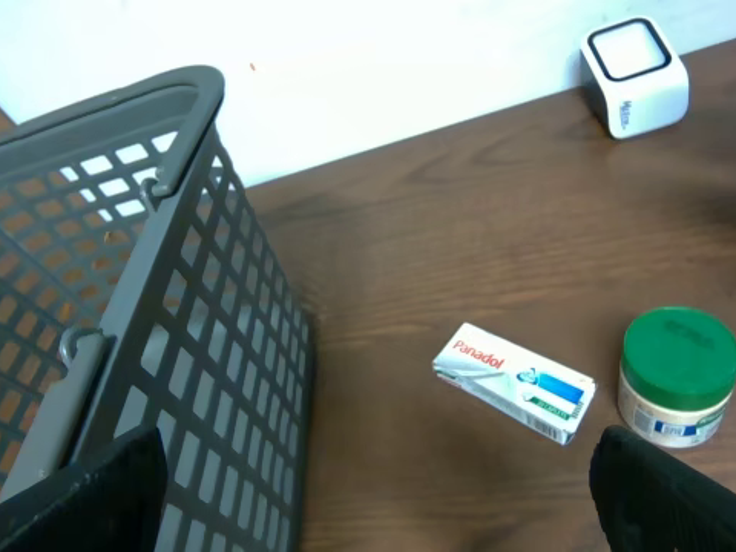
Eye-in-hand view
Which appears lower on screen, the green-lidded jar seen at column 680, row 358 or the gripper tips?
the gripper tips
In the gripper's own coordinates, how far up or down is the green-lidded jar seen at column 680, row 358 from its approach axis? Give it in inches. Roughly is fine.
down by 4 in
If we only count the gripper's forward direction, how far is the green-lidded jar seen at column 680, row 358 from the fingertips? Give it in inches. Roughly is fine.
approx. 7 in
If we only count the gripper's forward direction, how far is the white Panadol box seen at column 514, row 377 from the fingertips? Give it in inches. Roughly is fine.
approx. 10 in
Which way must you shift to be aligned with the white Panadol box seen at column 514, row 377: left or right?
right
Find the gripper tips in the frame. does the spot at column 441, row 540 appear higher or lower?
lower
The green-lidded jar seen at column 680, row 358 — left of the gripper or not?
no
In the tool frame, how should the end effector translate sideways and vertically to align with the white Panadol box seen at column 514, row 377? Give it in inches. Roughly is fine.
right by 4 in and down by 7 in
